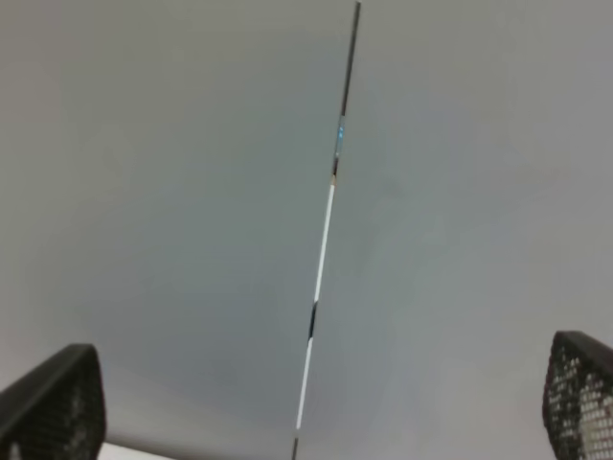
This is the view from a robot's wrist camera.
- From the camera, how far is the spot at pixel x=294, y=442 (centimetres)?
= 58.7
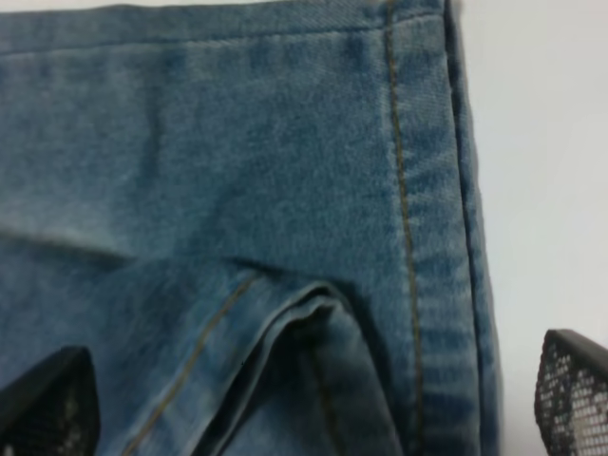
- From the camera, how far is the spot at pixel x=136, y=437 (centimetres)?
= 16.6
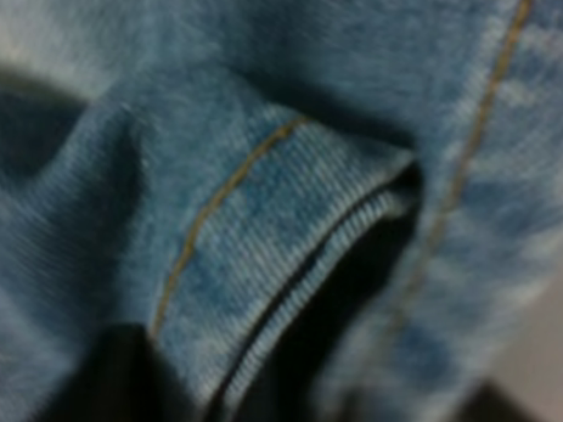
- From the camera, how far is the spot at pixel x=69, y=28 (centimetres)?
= 11.8
